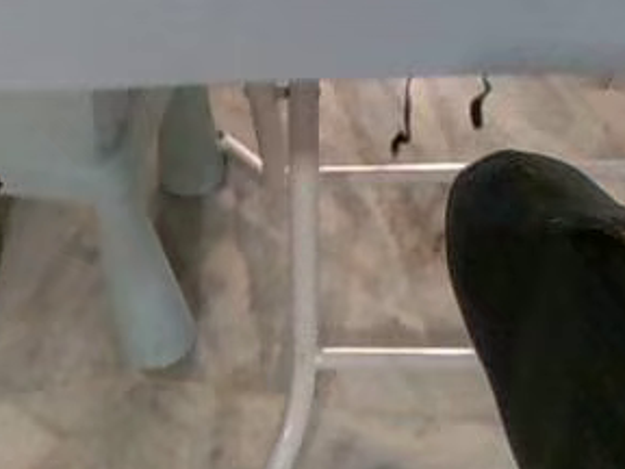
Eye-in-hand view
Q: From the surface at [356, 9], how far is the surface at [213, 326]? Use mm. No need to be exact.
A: 875 mm
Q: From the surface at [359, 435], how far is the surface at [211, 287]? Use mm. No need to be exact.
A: 241 mm
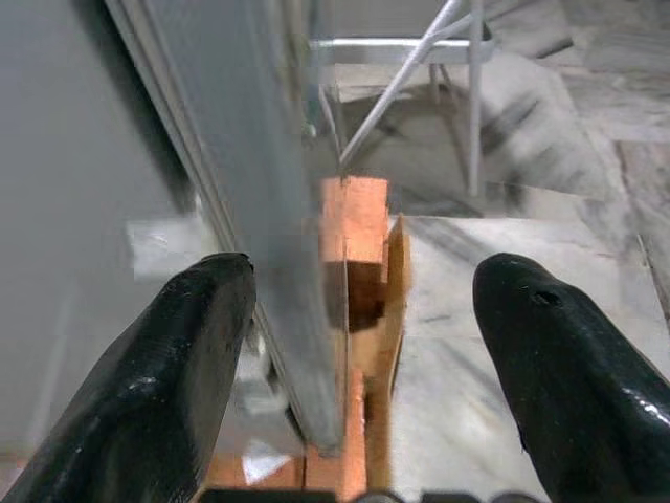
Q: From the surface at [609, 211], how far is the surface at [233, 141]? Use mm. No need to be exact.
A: 1157 mm
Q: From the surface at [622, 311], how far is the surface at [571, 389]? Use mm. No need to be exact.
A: 984 mm
